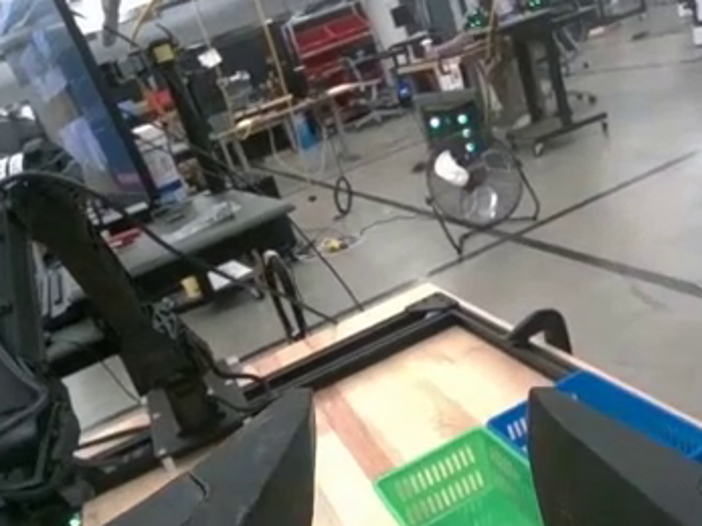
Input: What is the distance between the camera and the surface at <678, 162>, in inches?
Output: About 148 inches from the camera.
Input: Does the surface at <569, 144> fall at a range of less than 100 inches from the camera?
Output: nope
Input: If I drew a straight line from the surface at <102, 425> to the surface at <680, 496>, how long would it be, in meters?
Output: Around 0.99 meters, point to point.
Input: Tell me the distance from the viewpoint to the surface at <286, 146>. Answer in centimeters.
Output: The depth is 561 centimeters.
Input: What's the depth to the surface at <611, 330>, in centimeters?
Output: Roughly 236 centimeters from the viewpoint.
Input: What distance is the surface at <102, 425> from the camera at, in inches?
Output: Its depth is about 37 inches.
